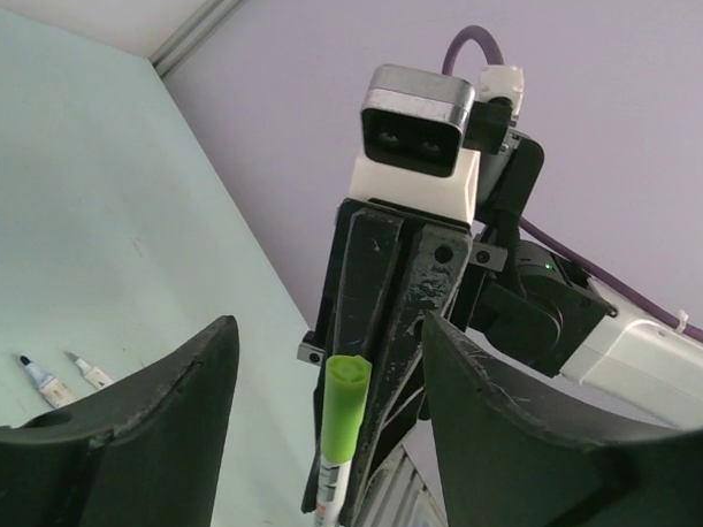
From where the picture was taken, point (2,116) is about 460 mm away.
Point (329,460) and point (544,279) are 179 mm apart.
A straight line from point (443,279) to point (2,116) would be 472 mm long.
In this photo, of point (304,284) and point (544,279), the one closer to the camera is point (544,279).
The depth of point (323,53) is 726 mm.
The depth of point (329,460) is 155 mm.
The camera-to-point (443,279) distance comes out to 207 mm.
